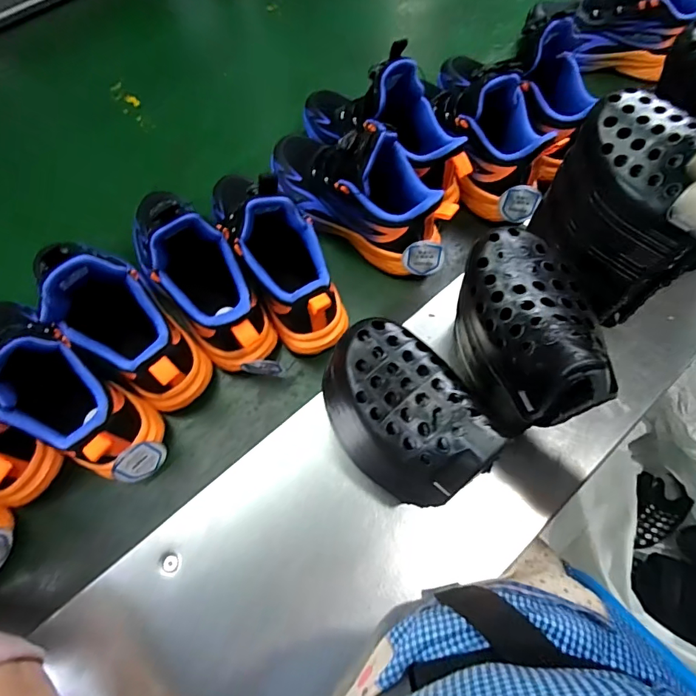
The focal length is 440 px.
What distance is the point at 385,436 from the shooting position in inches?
12.97

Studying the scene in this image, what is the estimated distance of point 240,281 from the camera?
1.411 feet

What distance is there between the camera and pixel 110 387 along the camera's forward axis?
15.75 inches

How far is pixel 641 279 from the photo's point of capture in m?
0.378

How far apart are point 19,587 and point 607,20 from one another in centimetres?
98.6

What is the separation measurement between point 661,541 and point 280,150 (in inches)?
36.25

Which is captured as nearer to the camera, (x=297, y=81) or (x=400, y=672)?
(x=400, y=672)

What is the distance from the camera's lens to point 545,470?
0.433 meters

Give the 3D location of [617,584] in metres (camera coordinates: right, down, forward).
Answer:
(0.404, 0.355, 0.658)

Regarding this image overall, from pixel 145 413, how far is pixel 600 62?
32.30 inches

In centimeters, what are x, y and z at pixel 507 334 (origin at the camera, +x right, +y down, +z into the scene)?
(11.1, -1.0, 30.6)

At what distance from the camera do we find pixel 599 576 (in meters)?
0.665

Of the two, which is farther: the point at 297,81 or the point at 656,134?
the point at 297,81

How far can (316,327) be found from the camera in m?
0.445

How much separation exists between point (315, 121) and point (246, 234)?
255mm

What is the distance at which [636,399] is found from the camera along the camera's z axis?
0.457 m

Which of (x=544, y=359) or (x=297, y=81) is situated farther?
(x=297, y=81)

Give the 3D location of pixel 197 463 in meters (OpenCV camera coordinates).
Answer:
(-0.153, 0.118, 0.448)

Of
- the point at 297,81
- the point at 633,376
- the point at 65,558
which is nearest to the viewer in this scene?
the point at 65,558

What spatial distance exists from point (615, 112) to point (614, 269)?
12.7cm

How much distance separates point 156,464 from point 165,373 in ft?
0.361

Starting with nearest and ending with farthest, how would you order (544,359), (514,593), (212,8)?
(544,359) → (514,593) → (212,8)

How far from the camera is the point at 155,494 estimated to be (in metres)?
0.435
